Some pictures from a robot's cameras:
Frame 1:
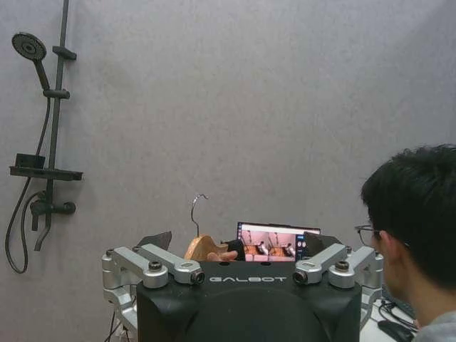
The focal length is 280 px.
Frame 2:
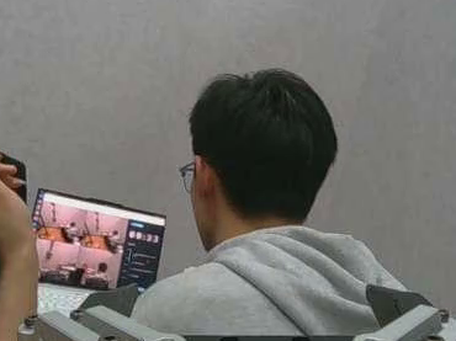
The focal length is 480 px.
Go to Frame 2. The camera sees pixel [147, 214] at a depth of 1.32 metres.
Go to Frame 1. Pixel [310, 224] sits 1.31 metres from the camera.
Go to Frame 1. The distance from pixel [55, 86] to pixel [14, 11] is 0.40 metres.
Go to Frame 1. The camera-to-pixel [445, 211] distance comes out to 0.35 metres.
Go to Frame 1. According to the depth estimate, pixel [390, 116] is 1.28 metres from the camera.
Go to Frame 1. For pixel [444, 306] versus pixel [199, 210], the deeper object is pixel [199, 210].
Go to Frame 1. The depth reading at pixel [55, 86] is 1.31 metres.
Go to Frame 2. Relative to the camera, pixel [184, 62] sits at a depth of 1.50 metres.
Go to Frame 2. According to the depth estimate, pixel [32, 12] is 1.36 metres from the camera.
